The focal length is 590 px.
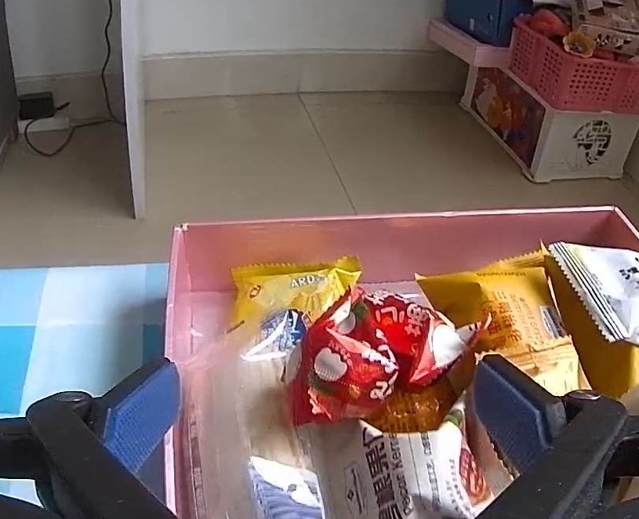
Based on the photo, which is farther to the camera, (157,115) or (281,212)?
(157,115)

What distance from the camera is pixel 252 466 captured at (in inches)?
6.86

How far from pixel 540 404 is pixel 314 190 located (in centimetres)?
86.6

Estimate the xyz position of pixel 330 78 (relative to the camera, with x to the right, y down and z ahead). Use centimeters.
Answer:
(2.3, -38.6, 121.4)

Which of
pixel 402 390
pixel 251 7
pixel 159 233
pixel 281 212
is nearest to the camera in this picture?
pixel 402 390

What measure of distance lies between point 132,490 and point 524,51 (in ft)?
3.523

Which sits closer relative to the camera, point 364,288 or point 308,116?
point 364,288

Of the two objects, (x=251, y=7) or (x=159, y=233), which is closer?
(x=159, y=233)

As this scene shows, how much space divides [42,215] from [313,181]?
0.445 m

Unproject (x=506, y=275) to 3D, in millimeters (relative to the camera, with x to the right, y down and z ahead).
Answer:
(85, 8, 259)

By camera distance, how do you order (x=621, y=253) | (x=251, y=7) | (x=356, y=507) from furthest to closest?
(x=251, y=7), (x=621, y=253), (x=356, y=507)

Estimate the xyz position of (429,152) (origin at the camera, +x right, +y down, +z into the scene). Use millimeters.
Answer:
(209, -202, 1088)

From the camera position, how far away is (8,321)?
0.885 feet

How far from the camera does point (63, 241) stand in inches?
30.95

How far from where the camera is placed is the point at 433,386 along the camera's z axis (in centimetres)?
21.2

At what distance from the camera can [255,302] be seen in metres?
0.274

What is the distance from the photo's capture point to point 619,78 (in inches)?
35.11

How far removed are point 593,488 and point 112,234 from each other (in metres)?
0.817

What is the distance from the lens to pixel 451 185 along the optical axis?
3.305 ft

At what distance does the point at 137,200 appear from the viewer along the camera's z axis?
83.9cm

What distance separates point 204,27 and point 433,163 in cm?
52.4

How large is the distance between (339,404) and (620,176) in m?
1.105

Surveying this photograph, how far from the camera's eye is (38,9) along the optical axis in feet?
2.974
